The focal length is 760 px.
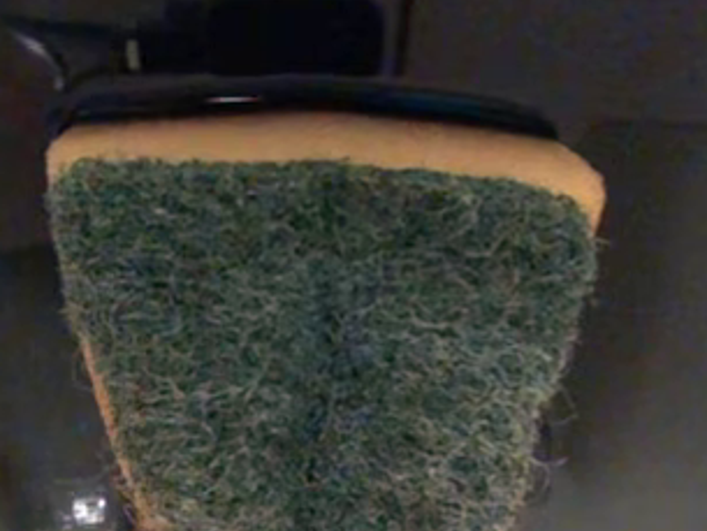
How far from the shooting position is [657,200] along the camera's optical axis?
0.104m

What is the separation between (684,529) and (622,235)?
49mm

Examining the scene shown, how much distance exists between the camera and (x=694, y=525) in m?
0.117

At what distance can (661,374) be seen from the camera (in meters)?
0.110

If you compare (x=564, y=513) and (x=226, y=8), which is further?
(x=564, y=513)

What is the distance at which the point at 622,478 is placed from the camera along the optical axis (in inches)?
4.46

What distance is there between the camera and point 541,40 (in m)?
0.097

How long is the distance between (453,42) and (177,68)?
34 mm

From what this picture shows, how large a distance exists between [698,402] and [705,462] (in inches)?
0.40

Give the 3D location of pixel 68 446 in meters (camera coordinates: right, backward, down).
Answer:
(-0.041, -0.103, 0.026)

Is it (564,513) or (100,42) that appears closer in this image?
(100,42)

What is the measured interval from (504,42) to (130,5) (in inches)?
1.80

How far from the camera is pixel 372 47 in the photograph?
95 mm

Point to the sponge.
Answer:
(330, 362)

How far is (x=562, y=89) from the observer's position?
0.324 ft

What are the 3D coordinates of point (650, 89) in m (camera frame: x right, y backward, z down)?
(0.038, -0.100, -0.022)

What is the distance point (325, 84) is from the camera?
0.094 m
